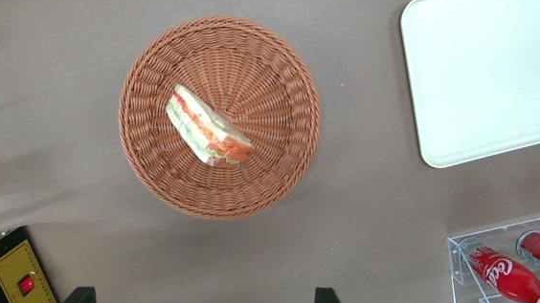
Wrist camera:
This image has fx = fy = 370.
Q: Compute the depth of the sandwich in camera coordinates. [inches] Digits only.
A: 19.1
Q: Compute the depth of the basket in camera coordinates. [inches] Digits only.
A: 22.0
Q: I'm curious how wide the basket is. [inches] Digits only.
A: 11.5
